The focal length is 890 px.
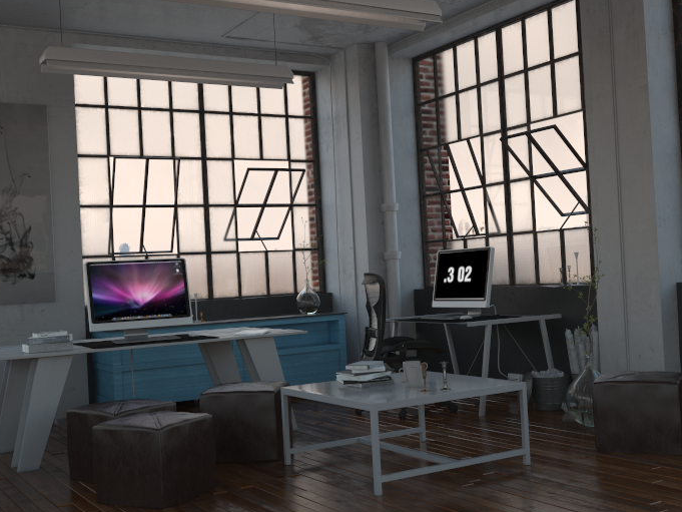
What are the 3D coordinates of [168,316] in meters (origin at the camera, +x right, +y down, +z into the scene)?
(-1.20, 0.42, 6.18)

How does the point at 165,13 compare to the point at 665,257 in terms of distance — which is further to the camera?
the point at 165,13

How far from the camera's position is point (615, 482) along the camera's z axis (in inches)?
170

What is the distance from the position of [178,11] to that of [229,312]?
280 centimetres

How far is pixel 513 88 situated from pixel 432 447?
138 inches

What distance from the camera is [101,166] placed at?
26.2 ft

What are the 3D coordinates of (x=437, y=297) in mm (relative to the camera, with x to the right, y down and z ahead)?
(802, 343, 7414)

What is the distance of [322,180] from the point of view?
9060 millimetres

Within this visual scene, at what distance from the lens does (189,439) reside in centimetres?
441

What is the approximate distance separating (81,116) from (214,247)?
1.71 m

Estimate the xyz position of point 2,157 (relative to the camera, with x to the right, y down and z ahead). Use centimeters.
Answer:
(-276, -80, 722)

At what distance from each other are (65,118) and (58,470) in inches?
133

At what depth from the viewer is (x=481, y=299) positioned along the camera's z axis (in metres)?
6.90

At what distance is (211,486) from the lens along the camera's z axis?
457 cm

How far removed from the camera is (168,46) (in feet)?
26.3

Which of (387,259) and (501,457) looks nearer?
(501,457)

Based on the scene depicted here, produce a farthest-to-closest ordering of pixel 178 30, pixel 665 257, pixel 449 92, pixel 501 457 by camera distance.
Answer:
1. pixel 449 92
2. pixel 178 30
3. pixel 665 257
4. pixel 501 457

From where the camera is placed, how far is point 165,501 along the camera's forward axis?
4249 mm

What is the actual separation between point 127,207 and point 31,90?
4.37 ft

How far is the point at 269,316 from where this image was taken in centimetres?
840

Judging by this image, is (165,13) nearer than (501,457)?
No

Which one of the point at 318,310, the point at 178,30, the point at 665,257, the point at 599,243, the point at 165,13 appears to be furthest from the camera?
the point at 318,310

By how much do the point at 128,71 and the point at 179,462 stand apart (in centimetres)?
301
